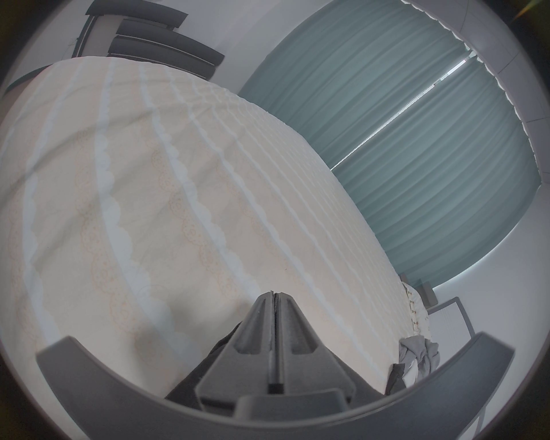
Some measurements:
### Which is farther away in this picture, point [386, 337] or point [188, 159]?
point [386, 337]

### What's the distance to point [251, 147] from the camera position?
11.7 inches

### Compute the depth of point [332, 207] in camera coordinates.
18.3 inches

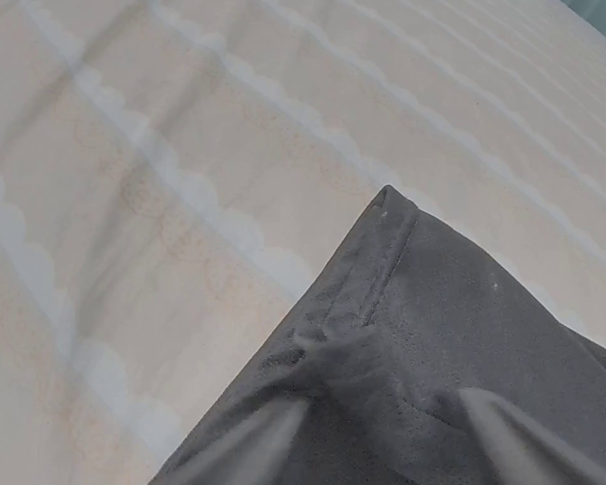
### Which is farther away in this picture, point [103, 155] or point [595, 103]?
point [595, 103]

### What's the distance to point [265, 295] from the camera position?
5.3 inches

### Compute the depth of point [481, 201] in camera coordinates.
7.0 inches

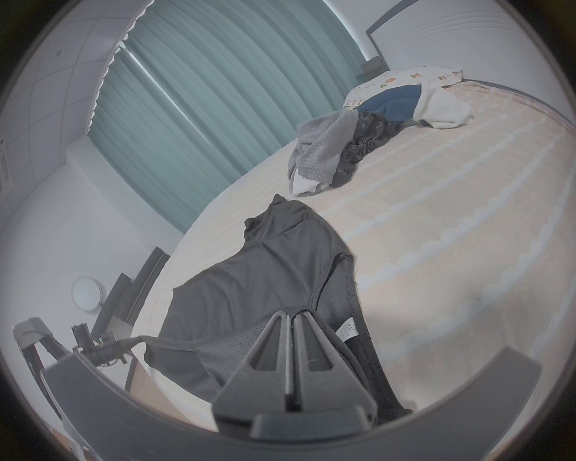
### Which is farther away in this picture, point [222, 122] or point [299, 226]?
point [222, 122]

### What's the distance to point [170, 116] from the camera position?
46.2 inches

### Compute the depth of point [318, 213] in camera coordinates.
11.8 inches

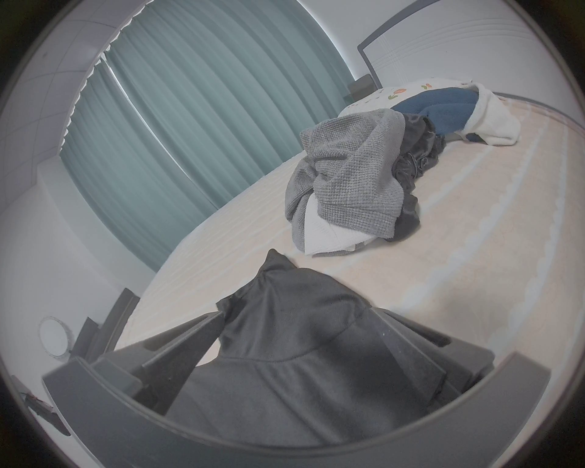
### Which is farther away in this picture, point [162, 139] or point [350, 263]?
point [162, 139]

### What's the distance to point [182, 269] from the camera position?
22.8 inches

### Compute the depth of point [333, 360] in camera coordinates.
4.3 inches

